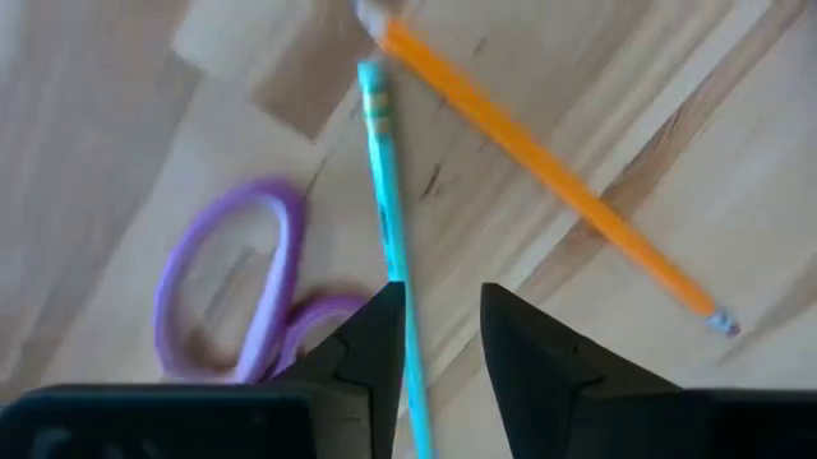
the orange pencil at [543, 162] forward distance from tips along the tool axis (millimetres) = 36
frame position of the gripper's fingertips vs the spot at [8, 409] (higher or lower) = higher
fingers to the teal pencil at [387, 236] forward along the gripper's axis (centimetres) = 3
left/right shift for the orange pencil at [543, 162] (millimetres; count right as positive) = 32
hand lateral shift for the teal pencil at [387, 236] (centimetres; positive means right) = -2
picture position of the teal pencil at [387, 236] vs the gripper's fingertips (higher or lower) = higher
